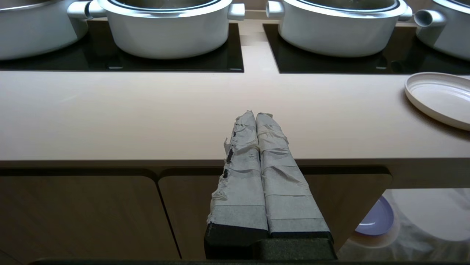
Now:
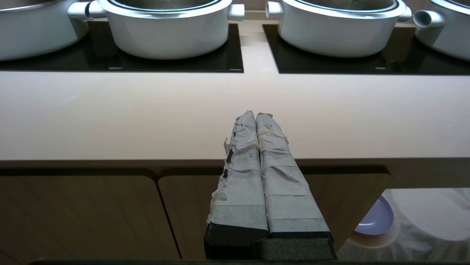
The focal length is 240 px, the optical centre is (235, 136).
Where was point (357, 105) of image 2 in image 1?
[358, 105]
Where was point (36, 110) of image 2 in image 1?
[36, 110]
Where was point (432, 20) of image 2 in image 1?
[433, 20]
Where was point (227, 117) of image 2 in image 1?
[227, 118]
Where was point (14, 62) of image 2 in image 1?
[14, 61]
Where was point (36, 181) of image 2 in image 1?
[36, 181]
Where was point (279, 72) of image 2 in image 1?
[280, 72]
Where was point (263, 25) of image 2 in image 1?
[264, 25]
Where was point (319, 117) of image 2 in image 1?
[320, 117]
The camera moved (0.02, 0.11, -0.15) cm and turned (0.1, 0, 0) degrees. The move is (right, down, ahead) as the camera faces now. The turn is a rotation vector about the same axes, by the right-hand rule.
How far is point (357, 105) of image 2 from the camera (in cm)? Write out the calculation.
In image 1: (358, 105)
Lens distortion: small
Corrected for the turn = (358, 105) rotated by (-0.1, 0, 0) degrees = (358, 105)
Disparity in x = 358 − 357 = 1 px, too small to triangulate
Depth ≈ 47.4 cm
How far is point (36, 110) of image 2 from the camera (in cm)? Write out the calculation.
In image 1: (36, 110)
Lens distortion: small
Corrected for the turn = (36, 110) rotated by (-0.1, 0, 0) degrees = (36, 110)
Disparity in x = 36 − 36 = 0 px, too small to triangulate
Depth ≈ 44.0 cm
